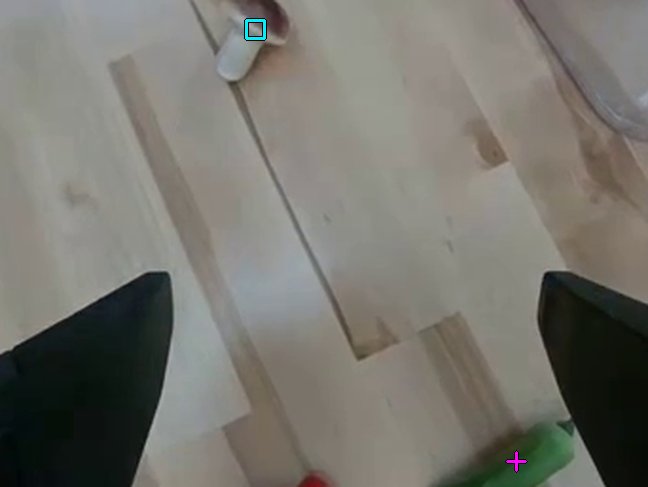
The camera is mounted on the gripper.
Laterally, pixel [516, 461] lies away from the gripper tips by 59 mm to the right.
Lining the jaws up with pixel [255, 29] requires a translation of 34 mm to the left and 35 mm up.
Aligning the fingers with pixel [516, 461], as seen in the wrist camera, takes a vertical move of 102 mm down.
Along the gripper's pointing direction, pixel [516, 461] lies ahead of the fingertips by 71 mm.
